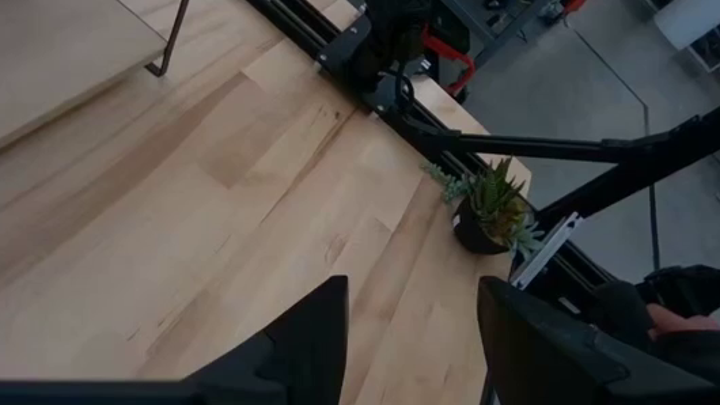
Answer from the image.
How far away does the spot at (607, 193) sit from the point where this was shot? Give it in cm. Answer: 60.8cm
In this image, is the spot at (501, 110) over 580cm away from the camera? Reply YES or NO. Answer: NO
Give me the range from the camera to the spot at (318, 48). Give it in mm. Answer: 650mm
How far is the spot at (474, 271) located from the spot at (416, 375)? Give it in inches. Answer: 7.7in
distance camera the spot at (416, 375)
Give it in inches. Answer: 19.2in
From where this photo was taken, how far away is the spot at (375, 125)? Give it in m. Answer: 0.658m
